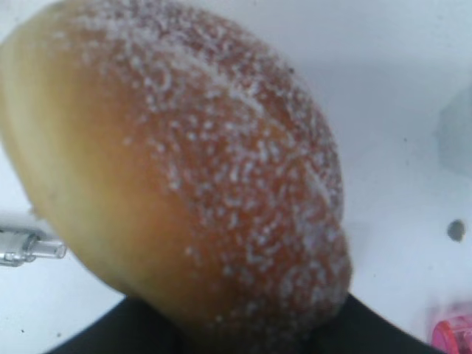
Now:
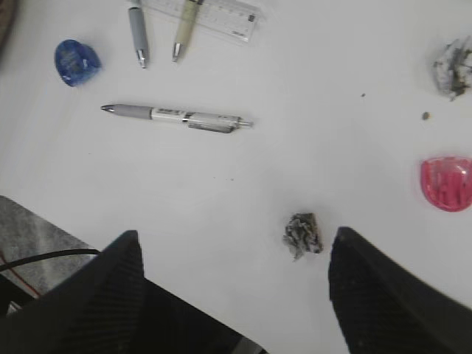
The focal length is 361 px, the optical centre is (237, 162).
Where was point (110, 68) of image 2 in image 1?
out of view
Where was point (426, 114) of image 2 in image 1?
[464, 226]
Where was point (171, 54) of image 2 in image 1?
out of view
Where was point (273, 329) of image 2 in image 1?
out of view
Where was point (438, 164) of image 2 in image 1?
out of view
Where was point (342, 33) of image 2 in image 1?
[257, 18]
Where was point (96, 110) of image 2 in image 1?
out of view
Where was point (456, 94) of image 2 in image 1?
out of view
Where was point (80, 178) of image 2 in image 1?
out of view
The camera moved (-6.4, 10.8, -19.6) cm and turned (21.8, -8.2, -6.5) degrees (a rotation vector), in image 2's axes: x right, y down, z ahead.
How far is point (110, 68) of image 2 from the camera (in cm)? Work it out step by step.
Match in image 1: out of view, so can't triangulate
Depth ≈ 35.8 cm
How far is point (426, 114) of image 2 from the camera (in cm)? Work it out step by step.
Match in image 1: (464, 226)
Lens distortion: small
Corrected for the turn = (464, 226) rotated by (-21.8, 8.2, 6.5) degrees = (578, 446)
Parallax in y = 446 − 114 = 332 px
Pixels from centre = 446 − 162 = 284 px
Depth = (focal length × move down − pixels from centre × move ahead) ÷ parallax = (361 × 10.8 − 284 × (-19.6)) ÷ 332 = (3898.8 − (-5566.4)) ÷ 332 = 9465.2 ÷ 332 = 28.5 cm
